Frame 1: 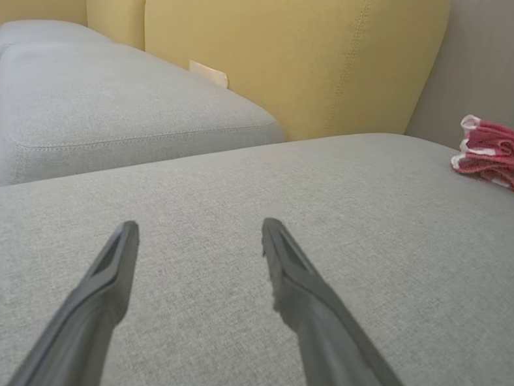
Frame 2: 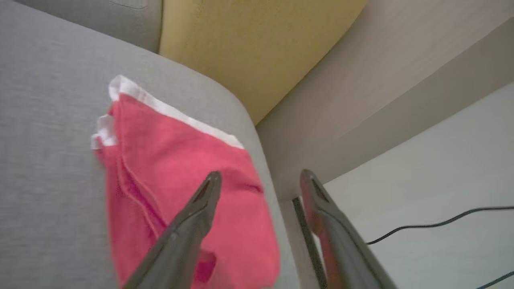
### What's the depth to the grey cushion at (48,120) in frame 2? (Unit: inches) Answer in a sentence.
From the lens, the grey cushion at (48,120) in frame 2 is about 5.7in away.

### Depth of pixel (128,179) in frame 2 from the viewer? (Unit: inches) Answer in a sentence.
In camera coordinates, pixel (128,179) in frame 2 has a depth of 6.1in.

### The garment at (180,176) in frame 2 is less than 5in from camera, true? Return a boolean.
False

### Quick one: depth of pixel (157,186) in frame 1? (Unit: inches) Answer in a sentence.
The picture puts pixel (157,186) in frame 1 at a depth of 11.4in.

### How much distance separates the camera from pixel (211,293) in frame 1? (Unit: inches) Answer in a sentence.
The camera is separated from pixel (211,293) in frame 1 by 7.3in.

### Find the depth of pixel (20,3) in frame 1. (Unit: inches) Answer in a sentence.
The camera sees pixel (20,3) in frame 1 at a depth of 77.4in.

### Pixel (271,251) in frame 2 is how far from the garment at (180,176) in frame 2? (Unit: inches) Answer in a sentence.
A straight line from the garment at (180,176) in frame 2 to pixel (271,251) in frame 2 would be 4.8in long.

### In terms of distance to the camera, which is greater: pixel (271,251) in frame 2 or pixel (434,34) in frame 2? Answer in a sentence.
Between pixel (271,251) in frame 2 and pixel (434,34) in frame 2, the more distant from the lens is pixel (434,34) in frame 2.

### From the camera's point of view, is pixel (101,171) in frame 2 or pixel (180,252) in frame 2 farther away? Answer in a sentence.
Of pixel (180,252) in frame 2 and pixel (101,171) in frame 2, the one farther from the camera is pixel (101,171) in frame 2.

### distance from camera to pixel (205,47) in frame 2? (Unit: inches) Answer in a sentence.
Measured from the camera, pixel (205,47) in frame 2 is 14.4in away.

